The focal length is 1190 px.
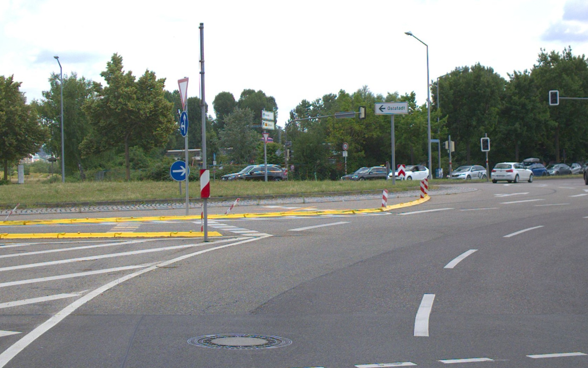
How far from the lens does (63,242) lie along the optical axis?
20.2 meters

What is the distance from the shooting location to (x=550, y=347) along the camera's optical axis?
970cm

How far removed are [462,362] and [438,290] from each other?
468 cm

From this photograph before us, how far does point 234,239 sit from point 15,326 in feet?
34.5

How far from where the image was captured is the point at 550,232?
2293 cm

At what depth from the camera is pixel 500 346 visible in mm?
9670

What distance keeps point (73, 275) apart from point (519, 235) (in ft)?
32.8

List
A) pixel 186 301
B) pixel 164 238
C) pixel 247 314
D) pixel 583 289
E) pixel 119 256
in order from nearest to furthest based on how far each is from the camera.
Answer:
pixel 247 314 < pixel 186 301 < pixel 583 289 < pixel 119 256 < pixel 164 238

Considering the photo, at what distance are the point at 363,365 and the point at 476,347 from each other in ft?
4.23

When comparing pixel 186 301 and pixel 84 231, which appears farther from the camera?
pixel 84 231

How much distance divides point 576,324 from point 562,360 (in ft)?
6.93

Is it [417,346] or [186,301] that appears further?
[186,301]

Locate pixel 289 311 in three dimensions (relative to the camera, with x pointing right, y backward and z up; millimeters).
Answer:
(-46, -11765, -1243)

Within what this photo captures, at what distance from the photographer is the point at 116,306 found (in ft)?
39.4

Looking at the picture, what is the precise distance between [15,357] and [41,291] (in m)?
4.42

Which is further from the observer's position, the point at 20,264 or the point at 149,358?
the point at 20,264

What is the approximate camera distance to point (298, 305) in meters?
12.1

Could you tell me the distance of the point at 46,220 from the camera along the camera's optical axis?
2555 cm

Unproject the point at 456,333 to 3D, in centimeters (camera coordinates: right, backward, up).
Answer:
(141, -1038, -129)

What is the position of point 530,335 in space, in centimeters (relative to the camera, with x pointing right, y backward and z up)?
(205, -1037, -130)

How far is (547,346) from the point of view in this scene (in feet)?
32.1

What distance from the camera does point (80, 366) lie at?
8.46m

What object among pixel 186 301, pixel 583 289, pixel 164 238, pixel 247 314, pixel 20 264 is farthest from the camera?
pixel 164 238
